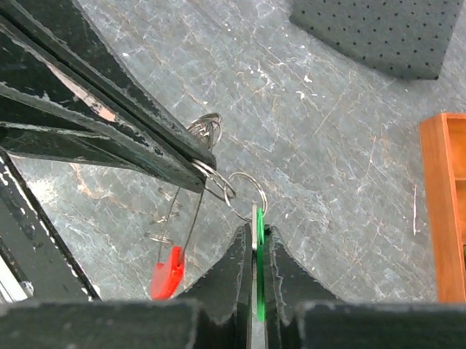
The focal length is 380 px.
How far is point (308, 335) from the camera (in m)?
0.034
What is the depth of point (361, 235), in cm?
48.7
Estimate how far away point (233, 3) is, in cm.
47.9
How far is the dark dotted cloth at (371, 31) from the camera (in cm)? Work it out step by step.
Real size ≈ 20.3 cm
Opposite edges: (307, 31), (452, 31)
Size in pixels = 452 − 307 = 145 px
Depth = focal length × real size / size in pixels = 380 × 20.3 / 145 = 53.2 cm
